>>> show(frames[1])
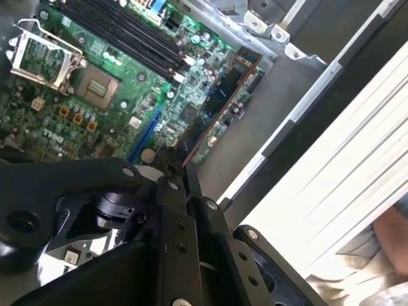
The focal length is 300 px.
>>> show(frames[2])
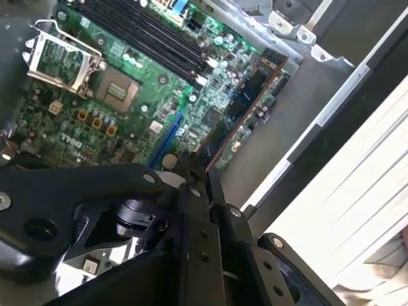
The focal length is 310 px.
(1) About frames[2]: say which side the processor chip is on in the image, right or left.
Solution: left
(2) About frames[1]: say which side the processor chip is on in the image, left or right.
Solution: left
